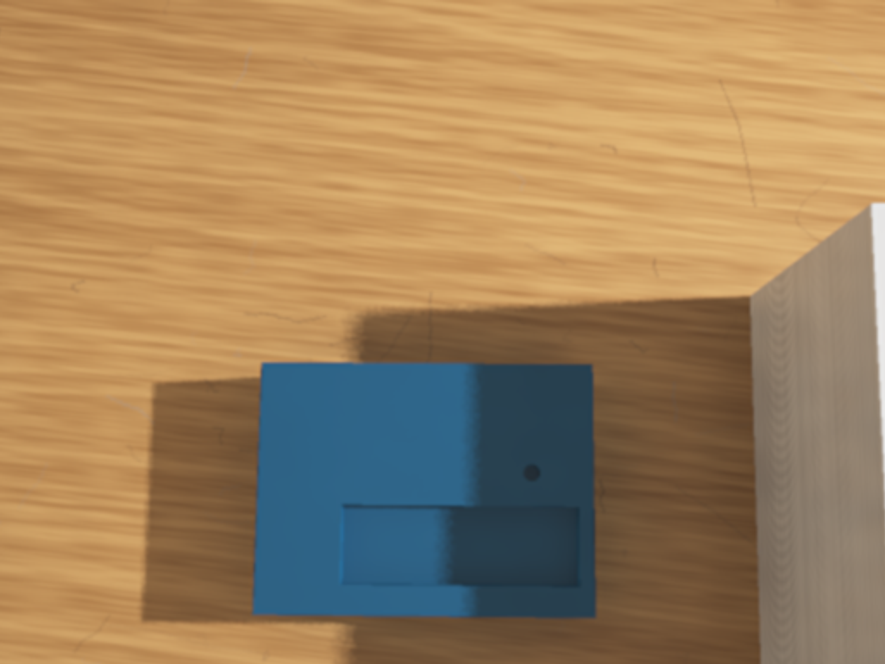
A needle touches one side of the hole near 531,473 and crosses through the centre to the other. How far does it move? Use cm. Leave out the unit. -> 0.5
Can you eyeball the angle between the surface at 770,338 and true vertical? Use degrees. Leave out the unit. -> 0
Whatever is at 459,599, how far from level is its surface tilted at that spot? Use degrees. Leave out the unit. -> 0
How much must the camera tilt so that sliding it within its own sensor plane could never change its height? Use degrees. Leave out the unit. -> 13
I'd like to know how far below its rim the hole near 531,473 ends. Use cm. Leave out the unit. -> 0.3
